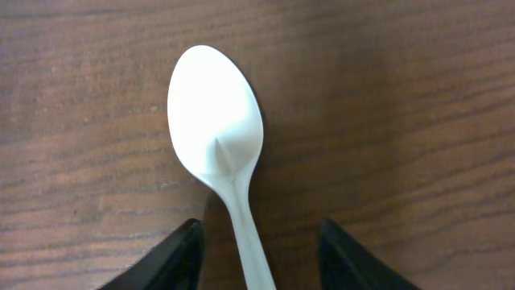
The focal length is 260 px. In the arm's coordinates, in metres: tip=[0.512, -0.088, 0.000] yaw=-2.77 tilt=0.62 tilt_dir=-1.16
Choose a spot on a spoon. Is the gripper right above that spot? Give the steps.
Spoon: at (215, 122)
Where the gripper would land: (255, 236)
Offset right in the picture ~ -0.016 m
Offset up in the picture ~ 0.045 m
Picture right, in the arm's axes = (cos(yaw), sin(yaw)) = (cos(-2.77), sin(-2.77)) = (-0.932, -0.363)
Picture up, in the arm's axes = (-sin(yaw), cos(yaw)) = (0.363, -0.932)
Move = offset right * picture right + offset up * picture up = -0.016 * (-0.932, -0.363) + 0.045 * (0.363, -0.932) = (0.031, -0.036) m
New position = tip + move = (0.512, -0.088) + (0.031, -0.036) = (0.543, -0.124) m
Length of the move = sqrt(0.031**2 + (-0.036)**2) = 0.048 m
Lined up (within 0.02 m)? 0.048 >= 0.02, so no
